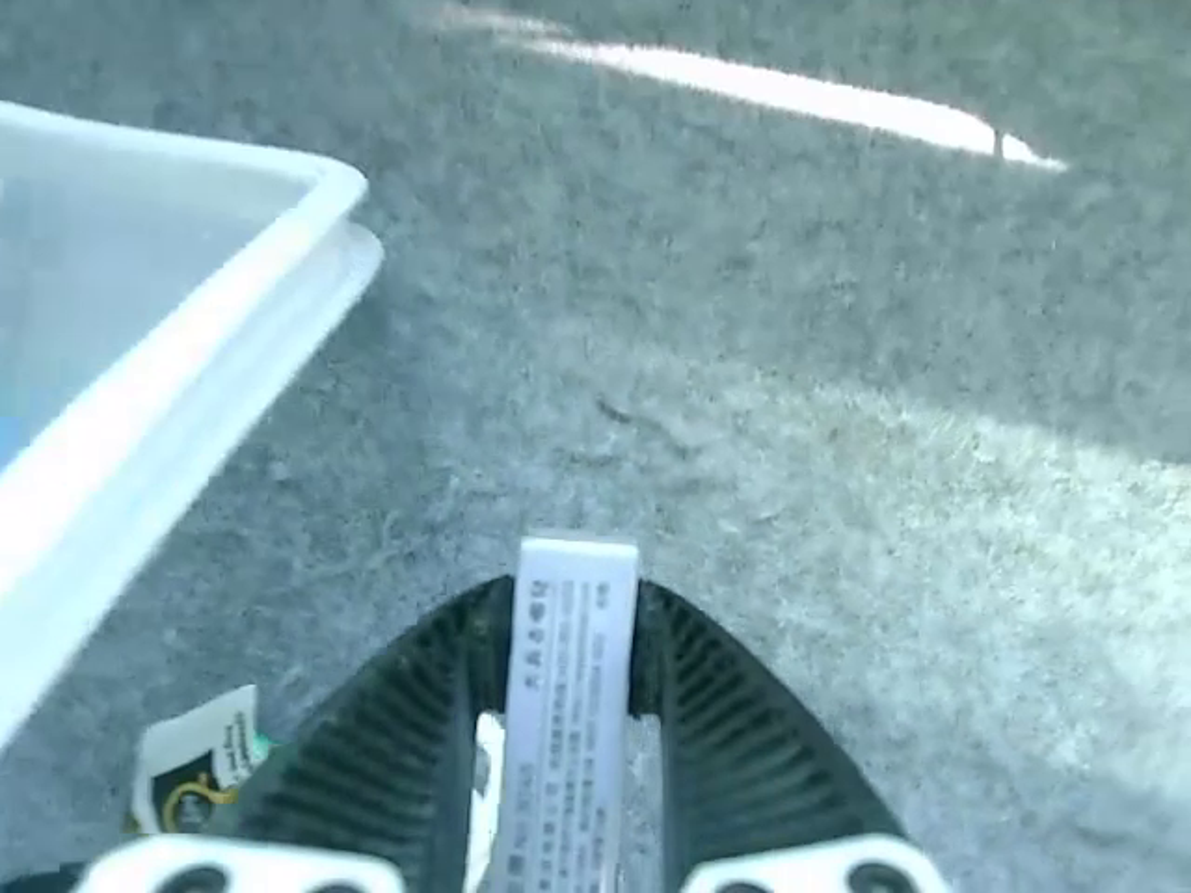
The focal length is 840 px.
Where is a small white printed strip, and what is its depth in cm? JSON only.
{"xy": [568, 707], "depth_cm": 11.8}
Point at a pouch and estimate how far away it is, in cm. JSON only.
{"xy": [194, 767], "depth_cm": 21.7}
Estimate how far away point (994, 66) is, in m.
0.223
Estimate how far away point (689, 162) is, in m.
0.226
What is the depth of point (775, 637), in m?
0.213
